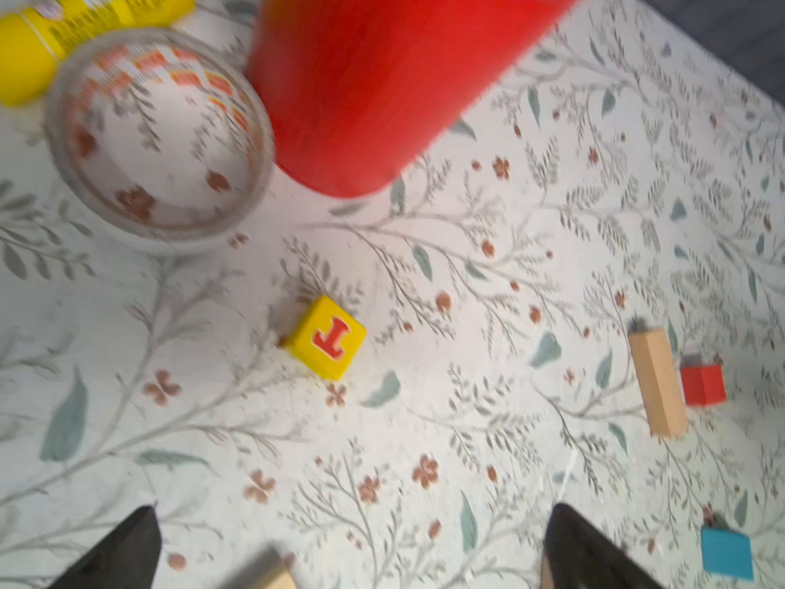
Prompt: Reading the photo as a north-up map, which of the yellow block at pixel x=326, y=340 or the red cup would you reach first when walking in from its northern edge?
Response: the red cup

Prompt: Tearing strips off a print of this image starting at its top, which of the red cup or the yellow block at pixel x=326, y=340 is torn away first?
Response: the red cup

